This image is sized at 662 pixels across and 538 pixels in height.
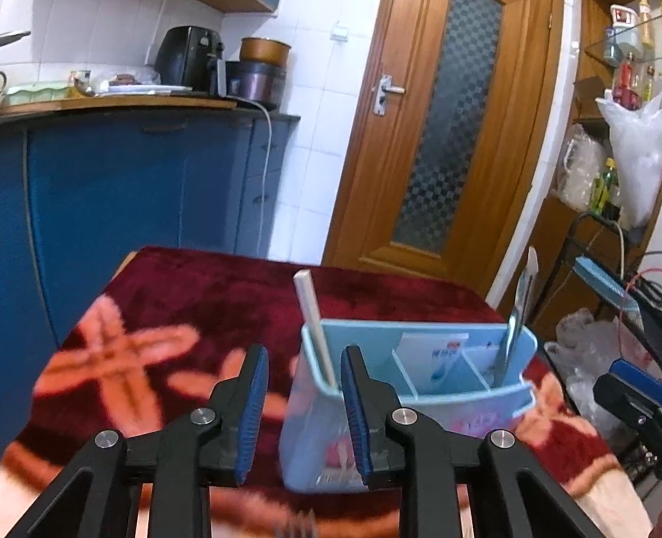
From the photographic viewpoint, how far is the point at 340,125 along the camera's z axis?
1.381 meters

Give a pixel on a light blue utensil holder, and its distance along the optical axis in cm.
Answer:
[472, 415], 16.5 cm

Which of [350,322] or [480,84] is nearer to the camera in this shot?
[350,322]

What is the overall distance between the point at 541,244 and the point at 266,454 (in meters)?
1.328

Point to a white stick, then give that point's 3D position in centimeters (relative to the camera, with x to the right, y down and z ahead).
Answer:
[315,326], at (-0.8, 3.1, 17.6)

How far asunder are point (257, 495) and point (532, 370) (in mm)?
365

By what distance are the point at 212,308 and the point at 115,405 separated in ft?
0.509

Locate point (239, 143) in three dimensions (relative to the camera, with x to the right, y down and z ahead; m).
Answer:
(-0.308, -0.432, 1.024)

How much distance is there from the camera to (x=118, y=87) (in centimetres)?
64.9

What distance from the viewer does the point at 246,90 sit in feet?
3.786

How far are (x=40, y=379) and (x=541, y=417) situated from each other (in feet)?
1.647

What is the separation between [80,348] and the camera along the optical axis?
0.713ft

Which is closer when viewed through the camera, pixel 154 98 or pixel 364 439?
pixel 364 439

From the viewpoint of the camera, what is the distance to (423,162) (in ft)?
4.310

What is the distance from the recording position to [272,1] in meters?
1.119

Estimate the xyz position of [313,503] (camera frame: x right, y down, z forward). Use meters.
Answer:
(-0.008, 0.154, 0.173)

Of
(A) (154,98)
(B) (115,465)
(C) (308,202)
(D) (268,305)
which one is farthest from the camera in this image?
(C) (308,202)

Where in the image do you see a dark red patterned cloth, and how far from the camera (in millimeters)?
(210, 300), 339 millimeters

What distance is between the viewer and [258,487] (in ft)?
0.574

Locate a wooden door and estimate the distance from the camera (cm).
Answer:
(446, 110), 120.3 cm

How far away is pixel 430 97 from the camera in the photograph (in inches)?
46.56

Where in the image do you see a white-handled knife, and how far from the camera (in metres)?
[520,321], 0.230 metres
